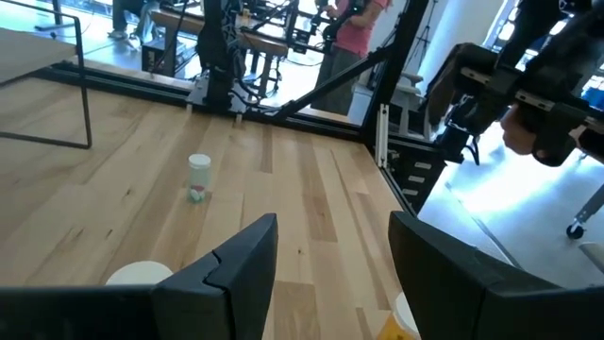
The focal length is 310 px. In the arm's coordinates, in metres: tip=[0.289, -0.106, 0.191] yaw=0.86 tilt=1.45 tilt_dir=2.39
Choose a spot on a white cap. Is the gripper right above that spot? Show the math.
White cap: pixel (200, 161)
Where the gripper would land: below the image
Error right in the image ≈ -0.111 m
Error up in the image ≈ 0.262 m
Image right, in the arm's axes = (cos(yaw), sin(yaw)) = (cos(0.86), sin(0.86)) = (0.652, 0.758)
Image up, in the arm's axes = (-sin(yaw), cos(yaw)) = (-0.758, 0.652)
Move = error right · image right + error up · image up = -0.111 · (0.652, 0.758) + 0.262 · (-0.758, 0.652) = (-0.271, 0.087) m
Target = tip + move = (0.289, -0.106) + (-0.271, 0.087) = (0.018, -0.019) m
Length of the move = √((-0.271)² + 0.087²) = 0.285 m
Lined up (within 0.02 m)? 0.285 ≥ 0.02, so no
